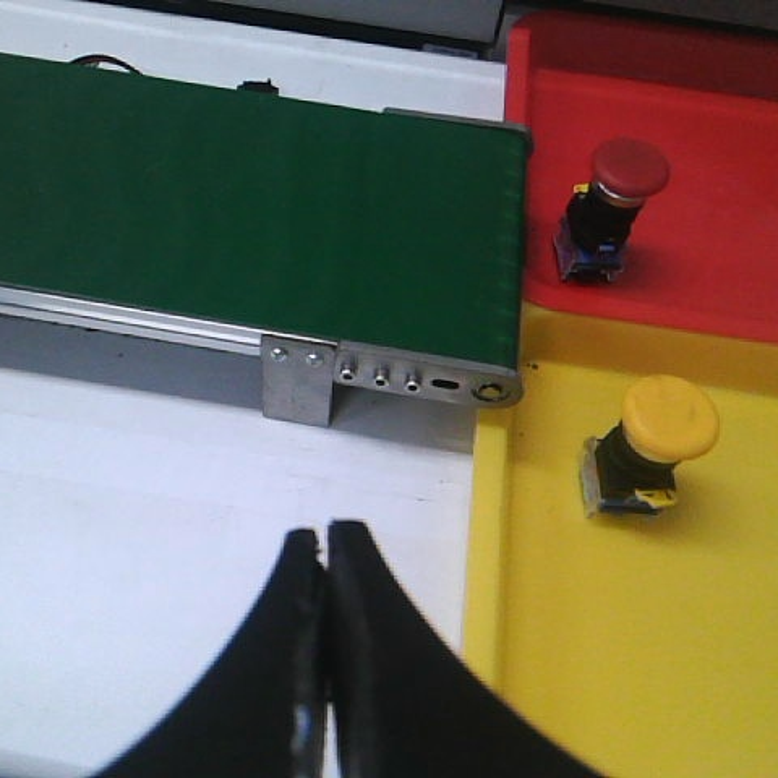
fingers-to-yellow tray at column 668, row 644 vertical offset, tool frame ... 16 cm down
hand move to the red cap at column 632, row 169 ... 15 cm to the right / 3 cm up / 30 cm forward
jaw tip to the metal bracket at column 297, row 365 distance ... 24 cm
the yellow tray at column 668, row 644 left/right of gripper ... Right
the red tray at column 736, row 250 left/right from fingers ... 24 cm to the right
